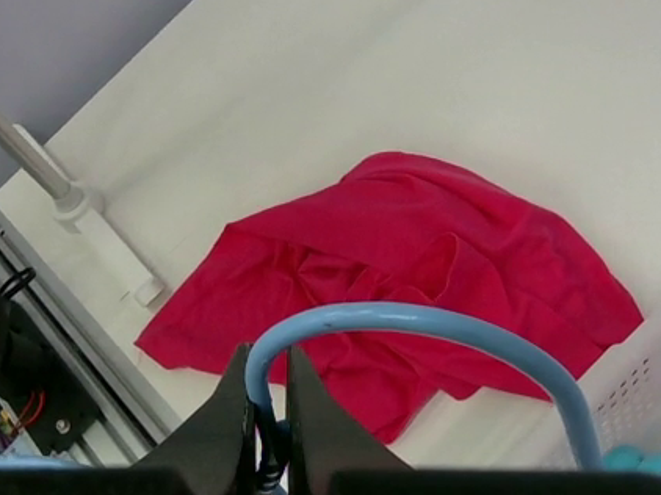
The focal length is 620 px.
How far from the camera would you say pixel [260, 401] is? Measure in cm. 11.6 centimeters
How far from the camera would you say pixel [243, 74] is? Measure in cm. 75.1 centimeters
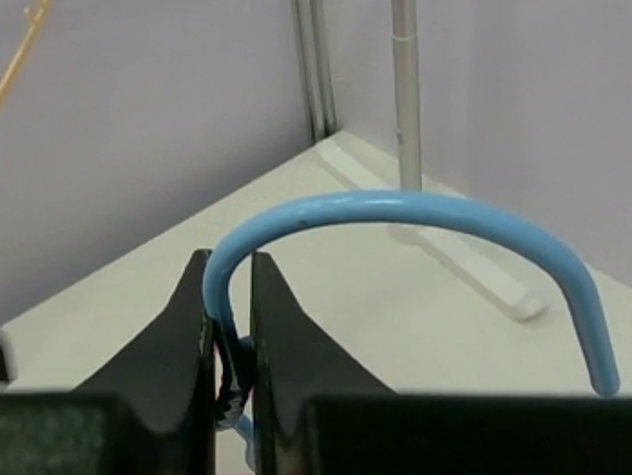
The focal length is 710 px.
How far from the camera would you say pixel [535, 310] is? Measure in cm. 72.7 centimeters
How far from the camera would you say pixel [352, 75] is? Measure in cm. 92.4 centimeters
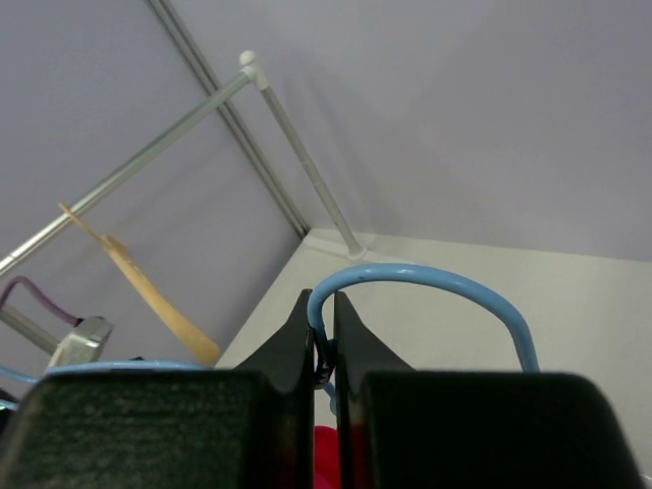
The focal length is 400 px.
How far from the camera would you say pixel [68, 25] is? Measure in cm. 67.8 centimeters
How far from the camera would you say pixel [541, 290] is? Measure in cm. 74.4 centimeters
